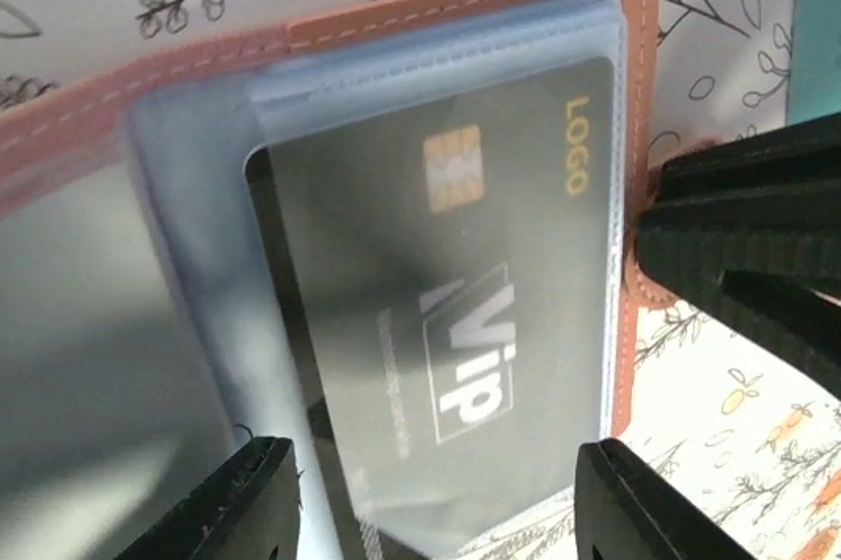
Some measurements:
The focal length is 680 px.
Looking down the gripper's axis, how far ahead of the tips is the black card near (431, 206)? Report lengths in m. Around 0.014m.
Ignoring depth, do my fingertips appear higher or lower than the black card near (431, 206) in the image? Lower.
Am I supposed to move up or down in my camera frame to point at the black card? Up.
